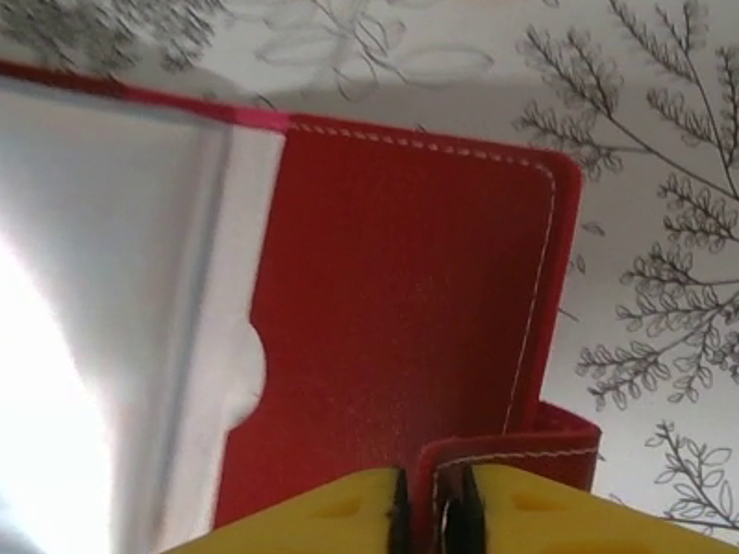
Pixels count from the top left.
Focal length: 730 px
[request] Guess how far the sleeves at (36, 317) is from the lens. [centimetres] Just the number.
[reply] 15.5
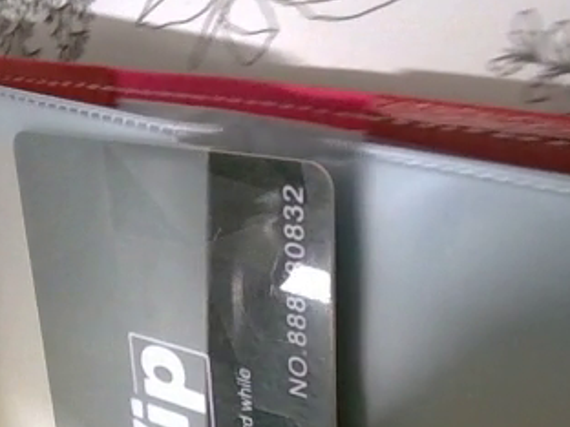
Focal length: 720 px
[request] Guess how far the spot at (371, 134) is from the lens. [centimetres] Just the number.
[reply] 8.3
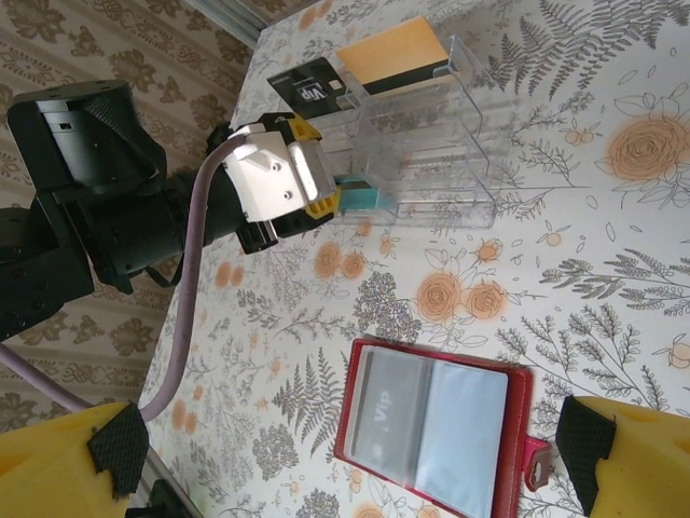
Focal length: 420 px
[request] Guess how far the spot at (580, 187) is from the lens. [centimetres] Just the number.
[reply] 28.8
